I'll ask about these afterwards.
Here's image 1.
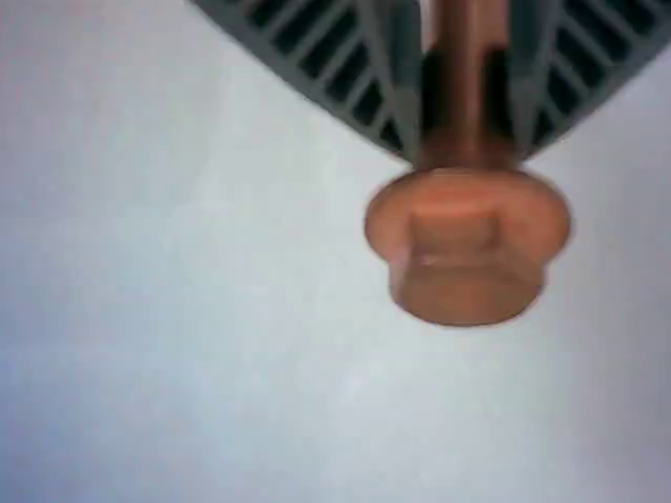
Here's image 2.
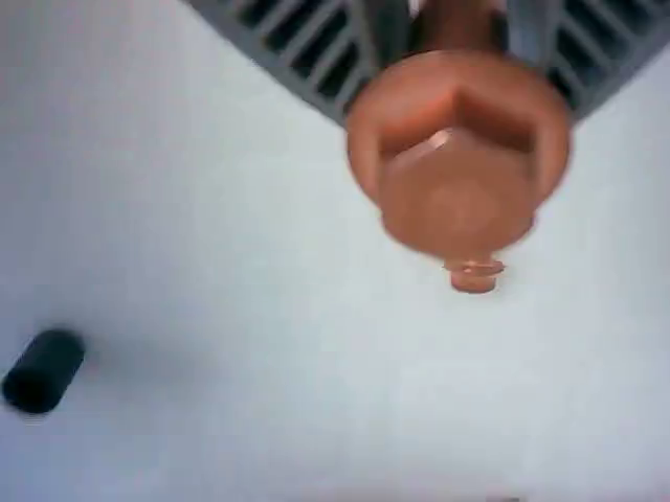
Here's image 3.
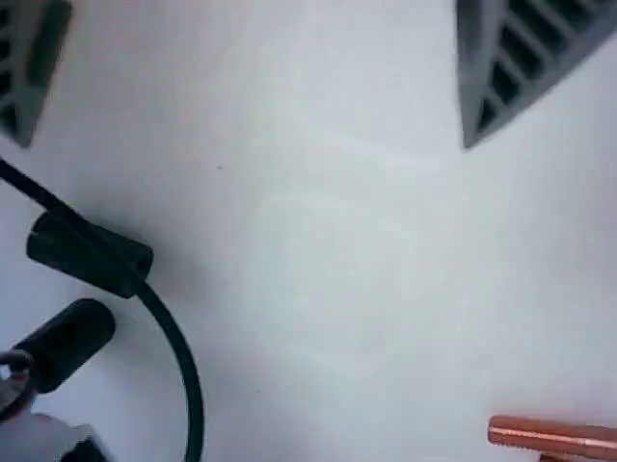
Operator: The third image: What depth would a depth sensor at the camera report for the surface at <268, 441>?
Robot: 8.7 inches.
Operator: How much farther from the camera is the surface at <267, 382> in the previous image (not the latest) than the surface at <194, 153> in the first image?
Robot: 5.7 inches.
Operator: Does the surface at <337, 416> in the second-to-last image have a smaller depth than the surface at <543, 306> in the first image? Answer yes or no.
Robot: No.
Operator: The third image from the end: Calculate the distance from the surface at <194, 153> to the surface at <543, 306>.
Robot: 5.5 inches.
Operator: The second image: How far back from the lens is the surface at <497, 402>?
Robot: 11.9 inches.
